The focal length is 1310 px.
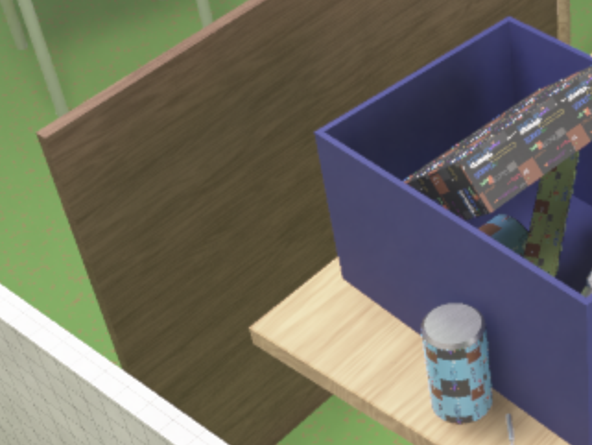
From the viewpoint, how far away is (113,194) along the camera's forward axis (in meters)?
1.754

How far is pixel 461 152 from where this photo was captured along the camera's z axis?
134.3 cm

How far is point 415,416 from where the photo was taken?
1.394 meters

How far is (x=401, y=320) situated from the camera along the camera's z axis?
150.4 cm

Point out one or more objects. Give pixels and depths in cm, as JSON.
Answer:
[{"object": "box", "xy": [524, 143], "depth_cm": 130.7}, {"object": "can", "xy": [458, 362], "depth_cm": 130.9}]

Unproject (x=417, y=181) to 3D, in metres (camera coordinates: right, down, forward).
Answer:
(0.128, -0.043, 1.372)

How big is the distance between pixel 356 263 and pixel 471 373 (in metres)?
0.250

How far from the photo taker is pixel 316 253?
2.110 meters

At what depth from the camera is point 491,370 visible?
1385 mm

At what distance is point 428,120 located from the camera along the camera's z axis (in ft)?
5.041

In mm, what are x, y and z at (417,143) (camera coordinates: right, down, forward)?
(144, -94, 1542)

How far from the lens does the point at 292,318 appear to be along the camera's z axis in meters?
1.539
